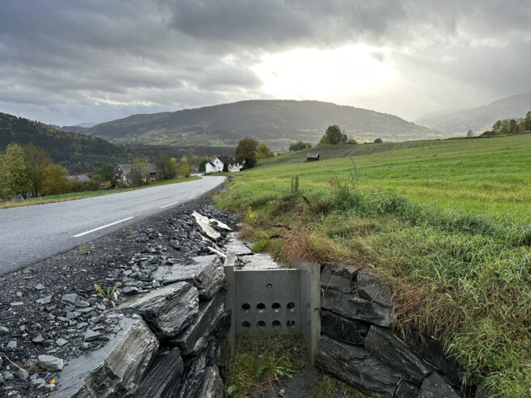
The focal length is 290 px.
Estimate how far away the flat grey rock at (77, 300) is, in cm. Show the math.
Edge pixels: (63, 294), (88, 306)
Actual size ~ 35.8 cm
Apparent size = sqrt((88 - 63)**2 + (306 - 294)**2) = 28 px
Depth = focal length * actual size / apparent size = 290 * 35.8 / 28 = 370.8 cm
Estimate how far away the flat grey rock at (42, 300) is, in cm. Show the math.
Edge pixels: (36, 302), (51, 296)
Actual size ~ 20.7 cm
Apparent size = sqrt((51 - 36)**2 + (302 - 296)**2) = 16 px
Depth = focal length * actual size / apparent size = 290 * 20.7 / 16 = 375.2 cm
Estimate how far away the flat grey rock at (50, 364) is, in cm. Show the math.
Edge pixels: (37, 361), (64, 364)
Actual size ~ 24.7 cm
Apparent size = sqrt((64 - 37)**2 + (364 - 361)**2) = 27 px
Depth = focal length * actual size / apparent size = 290 * 24.7 / 27 = 265.3 cm
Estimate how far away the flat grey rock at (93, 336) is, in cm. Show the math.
Edge pixels: (84, 334), (101, 335)
Actual size ~ 18.6 cm
Apparent size = sqrt((101 - 84)**2 + (335 - 334)**2) = 17 px
Depth = focal length * actual size / apparent size = 290 * 18.6 / 17 = 317.3 cm
